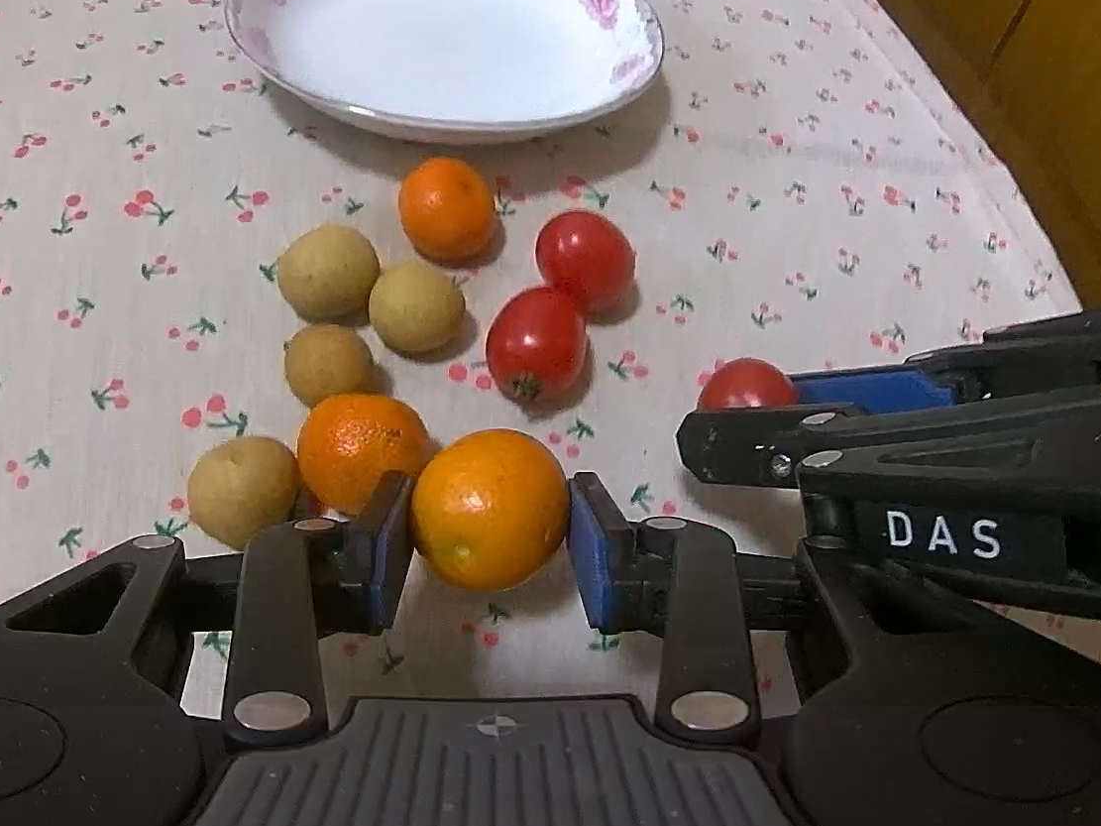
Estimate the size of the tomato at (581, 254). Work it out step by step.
Physical size ≈ 3.4 cm
Opposite edges: (544, 226), (629, 291)
Apparent size = √((629 - 544)² + (291 - 226)²) = 107 px
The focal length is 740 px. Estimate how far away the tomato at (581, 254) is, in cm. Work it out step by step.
Depth = focal length × physical size / apparent size = 740 × 3.4 / 107 = 23.5 cm
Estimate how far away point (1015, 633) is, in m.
0.062
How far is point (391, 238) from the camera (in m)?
0.250
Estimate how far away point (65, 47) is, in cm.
29.1
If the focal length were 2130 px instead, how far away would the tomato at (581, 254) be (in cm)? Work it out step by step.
Depth = focal length × physical size / apparent size = 2130 × 3.4 / 107 = 67.7 cm
